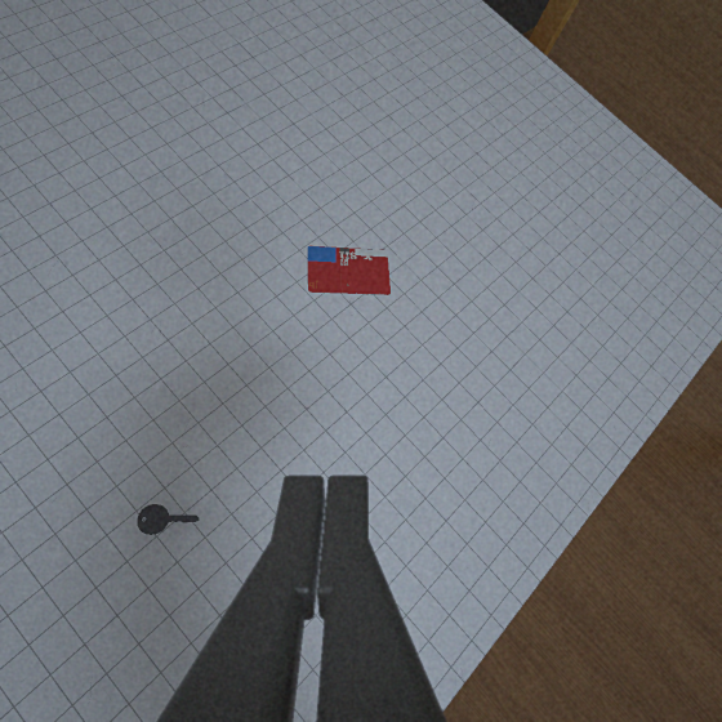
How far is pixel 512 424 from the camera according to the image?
0.45 metres

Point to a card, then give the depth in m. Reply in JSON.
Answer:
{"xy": [348, 271], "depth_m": 0.479}

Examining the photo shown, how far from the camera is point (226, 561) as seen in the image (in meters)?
0.37

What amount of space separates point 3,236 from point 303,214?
282mm

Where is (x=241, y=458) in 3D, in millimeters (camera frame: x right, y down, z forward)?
(-103, 84, 399)

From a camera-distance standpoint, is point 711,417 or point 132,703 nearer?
point 132,703

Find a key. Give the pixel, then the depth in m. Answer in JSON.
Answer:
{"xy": [160, 518], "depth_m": 0.370}

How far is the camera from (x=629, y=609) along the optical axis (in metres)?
1.35

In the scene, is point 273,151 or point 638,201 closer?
point 273,151

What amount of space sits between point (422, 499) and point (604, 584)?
4.174 feet

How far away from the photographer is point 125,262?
1.446 feet

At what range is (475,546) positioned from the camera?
40.9cm

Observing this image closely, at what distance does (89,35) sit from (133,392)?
1.413 ft

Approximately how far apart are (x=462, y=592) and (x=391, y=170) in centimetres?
44.5

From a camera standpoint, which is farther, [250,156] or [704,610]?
[704,610]

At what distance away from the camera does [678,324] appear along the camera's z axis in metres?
0.53

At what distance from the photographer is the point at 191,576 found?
363mm

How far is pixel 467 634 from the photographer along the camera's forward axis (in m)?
0.38

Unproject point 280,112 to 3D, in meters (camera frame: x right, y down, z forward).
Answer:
(-0.094, -0.288, 0.535)
